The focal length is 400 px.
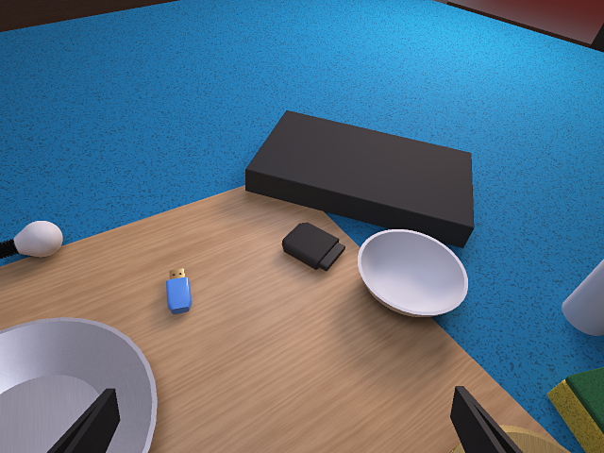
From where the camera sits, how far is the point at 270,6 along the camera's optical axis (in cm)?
91.2

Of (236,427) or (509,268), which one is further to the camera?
(509,268)

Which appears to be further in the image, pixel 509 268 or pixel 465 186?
pixel 465 186

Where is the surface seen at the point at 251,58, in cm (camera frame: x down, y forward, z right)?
(-28.8, 69.0, -8.7)

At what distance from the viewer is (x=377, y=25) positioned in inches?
34.90

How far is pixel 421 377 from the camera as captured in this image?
0.973ft

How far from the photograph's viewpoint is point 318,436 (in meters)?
0.26

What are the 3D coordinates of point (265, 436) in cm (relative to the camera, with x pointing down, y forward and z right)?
(13.5, 25.8, -2.3)

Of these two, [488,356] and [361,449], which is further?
[488,356]

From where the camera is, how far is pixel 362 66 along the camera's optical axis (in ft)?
2.34

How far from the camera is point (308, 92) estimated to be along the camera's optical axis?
0.62 metres

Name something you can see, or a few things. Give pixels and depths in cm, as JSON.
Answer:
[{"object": "box", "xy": [366, 176], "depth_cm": 42.1}, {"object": "bulb", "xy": [34, 241], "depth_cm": 32.3}, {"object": "bowl", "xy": [411, 273], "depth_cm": 36.4}, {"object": "plug", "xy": [312, 246], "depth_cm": 36.6}, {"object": "USB stick", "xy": [178, 292], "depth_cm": 31.9}, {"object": "plate", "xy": [69, 380], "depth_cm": 26.7}]

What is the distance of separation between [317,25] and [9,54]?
556 millimetres

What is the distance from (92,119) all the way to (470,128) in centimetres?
51.6

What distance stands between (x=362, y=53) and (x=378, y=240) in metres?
0.52

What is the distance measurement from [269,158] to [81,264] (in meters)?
0.20

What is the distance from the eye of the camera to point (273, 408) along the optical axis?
271 millimetres

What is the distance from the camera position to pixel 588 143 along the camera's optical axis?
1.919 feet
